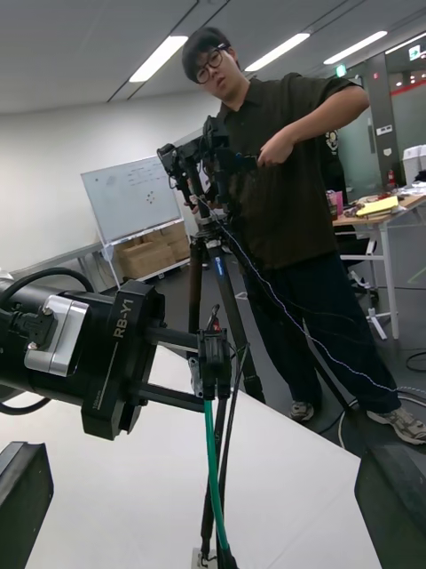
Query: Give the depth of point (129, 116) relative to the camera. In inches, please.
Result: 200.6 inches
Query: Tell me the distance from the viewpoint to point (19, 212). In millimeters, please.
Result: 4508 millimeters
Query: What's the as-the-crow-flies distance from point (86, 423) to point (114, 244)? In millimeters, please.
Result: 4730 millimeters
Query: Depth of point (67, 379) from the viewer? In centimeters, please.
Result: 24.8 centimeters
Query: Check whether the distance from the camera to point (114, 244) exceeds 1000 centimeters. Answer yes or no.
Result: No
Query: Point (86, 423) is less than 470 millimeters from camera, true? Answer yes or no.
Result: Yes
